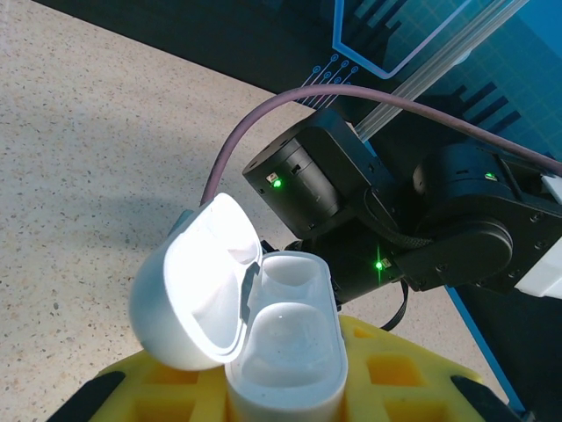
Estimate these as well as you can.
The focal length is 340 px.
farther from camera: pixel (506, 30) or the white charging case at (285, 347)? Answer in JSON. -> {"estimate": "pixel (506, 30)"}
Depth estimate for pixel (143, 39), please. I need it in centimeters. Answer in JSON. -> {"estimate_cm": 52.7}
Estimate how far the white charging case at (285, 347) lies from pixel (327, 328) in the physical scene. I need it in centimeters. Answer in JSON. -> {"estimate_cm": 0.9}
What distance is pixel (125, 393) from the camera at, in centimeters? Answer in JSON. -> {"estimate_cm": 5.8}
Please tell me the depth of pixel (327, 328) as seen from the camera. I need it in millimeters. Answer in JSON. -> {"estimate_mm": 70}
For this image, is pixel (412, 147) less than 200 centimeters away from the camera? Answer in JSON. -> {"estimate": true}
